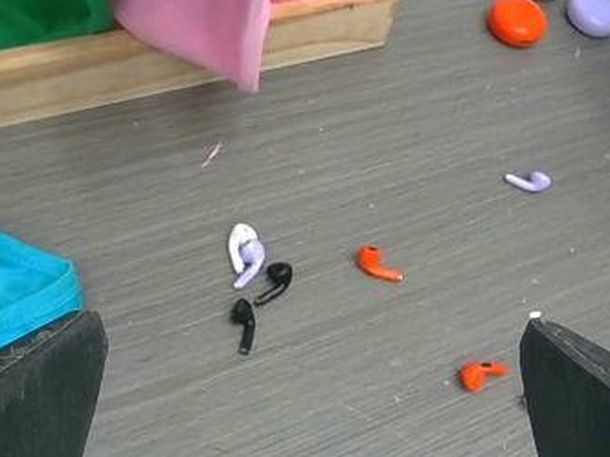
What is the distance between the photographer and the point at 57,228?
17.31 inches

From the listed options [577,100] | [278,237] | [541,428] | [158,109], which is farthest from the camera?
[577,100]

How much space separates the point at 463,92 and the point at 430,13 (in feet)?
0.286

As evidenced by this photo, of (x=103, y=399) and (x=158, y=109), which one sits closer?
(x=103, y=399)

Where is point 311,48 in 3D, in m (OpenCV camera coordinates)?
(0.005, -0.134, 0.541)

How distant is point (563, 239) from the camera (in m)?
0.510

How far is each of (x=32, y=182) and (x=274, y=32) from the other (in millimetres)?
192

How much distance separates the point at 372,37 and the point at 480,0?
13.4 cm

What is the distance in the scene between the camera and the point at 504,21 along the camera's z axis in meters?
0.597

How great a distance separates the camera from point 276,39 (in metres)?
0.515

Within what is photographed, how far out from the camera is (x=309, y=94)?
21.09 inches

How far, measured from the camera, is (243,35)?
39.6 centimetres

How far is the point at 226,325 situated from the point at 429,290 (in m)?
0.134

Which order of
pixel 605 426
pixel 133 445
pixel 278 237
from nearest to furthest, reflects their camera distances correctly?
pixel 605 426 < pixel 133 445 < pixel 278 237

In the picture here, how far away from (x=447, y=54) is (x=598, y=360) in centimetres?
50.5

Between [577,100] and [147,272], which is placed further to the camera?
[577,100]

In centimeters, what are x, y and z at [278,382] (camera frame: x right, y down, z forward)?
(-1.5, 8.9, 41.5)

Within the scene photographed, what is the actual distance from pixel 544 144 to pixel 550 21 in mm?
146

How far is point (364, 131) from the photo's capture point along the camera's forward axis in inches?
20.78

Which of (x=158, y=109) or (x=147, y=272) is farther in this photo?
(x=158, y=109)

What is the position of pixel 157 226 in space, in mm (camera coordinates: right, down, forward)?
(-92, -1, 454)

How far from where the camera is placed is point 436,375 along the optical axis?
436mm

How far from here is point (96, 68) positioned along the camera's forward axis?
463 mm
